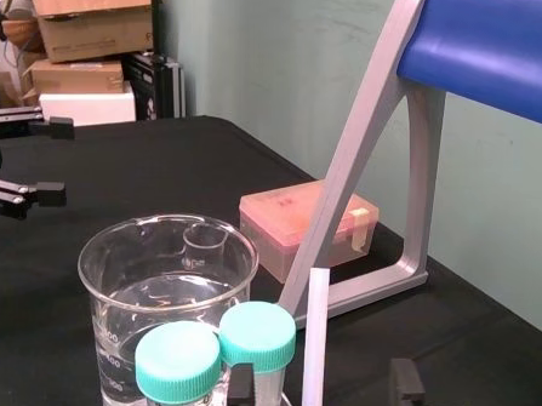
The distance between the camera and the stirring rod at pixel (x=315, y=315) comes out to 17 centimetres.
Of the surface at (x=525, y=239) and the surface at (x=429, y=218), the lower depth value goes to the surface at (x=429, y=218).
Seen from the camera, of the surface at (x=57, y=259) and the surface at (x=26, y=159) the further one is the surface at (x=26, y=159).
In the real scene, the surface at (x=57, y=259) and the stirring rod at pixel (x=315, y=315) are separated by 36 centimetres, point to point.
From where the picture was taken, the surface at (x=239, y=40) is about 137 centimetres away.
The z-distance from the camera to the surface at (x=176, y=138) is 76 centimetres.
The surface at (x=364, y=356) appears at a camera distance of 37 centimetres.
